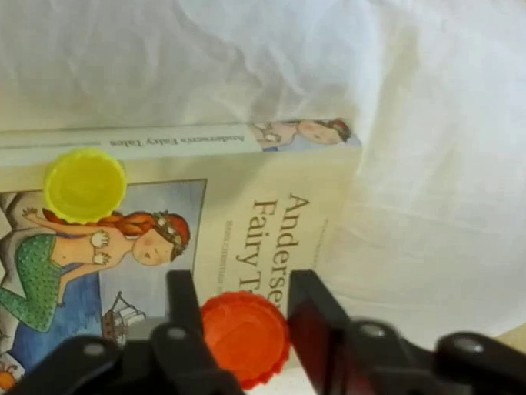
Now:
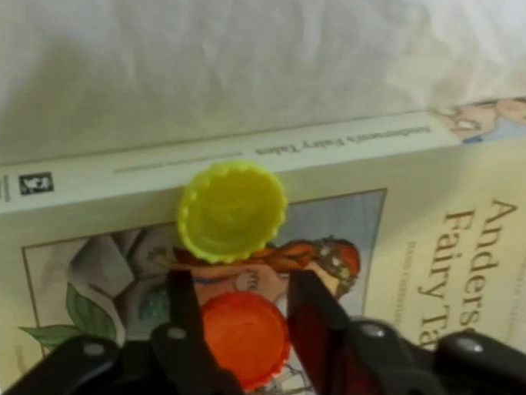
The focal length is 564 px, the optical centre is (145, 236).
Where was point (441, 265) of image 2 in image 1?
[253, 240]
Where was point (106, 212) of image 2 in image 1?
out of view
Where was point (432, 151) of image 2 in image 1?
[241, 154]
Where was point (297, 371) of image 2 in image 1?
[141, 312]
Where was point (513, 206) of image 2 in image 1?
[305, 200]
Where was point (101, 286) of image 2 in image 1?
out of view
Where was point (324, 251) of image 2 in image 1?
[161, 222]
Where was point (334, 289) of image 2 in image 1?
[171, 252]
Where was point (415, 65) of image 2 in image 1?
[234, 90]
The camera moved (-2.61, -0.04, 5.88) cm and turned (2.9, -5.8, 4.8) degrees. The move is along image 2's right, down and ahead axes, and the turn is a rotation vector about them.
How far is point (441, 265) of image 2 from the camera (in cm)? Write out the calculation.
Same point in image 1: (253, 240)
Lens distortion: small
Corrected for the turn = (253, 240) rotated by (-2.9, 5.8, -4.8) degrees = (315, 257)
Disparity in x = 315 - 441 = -126 px
Pixels from centre = 315 - 145 = 170 px
Depth = (focal length * move right - pixels from centre * move ahead) / disparity = (564 * (-2.61) - 170 * 5.88) / (-126) = (-1472.04 - 999.6) / (-126) = -2471.64 / (-126) = 19.6 cm
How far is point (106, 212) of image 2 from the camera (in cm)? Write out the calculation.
Same point in image 1: out of view, so can't triangulate
Depth: about 15.5 cm
